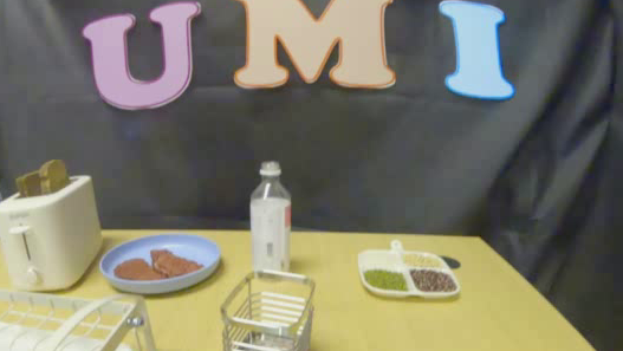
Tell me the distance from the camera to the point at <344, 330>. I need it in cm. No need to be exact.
roughly 46 cm
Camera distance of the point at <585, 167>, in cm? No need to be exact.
roughly 84 cm
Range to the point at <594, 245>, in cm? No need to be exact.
roughly 83 cm
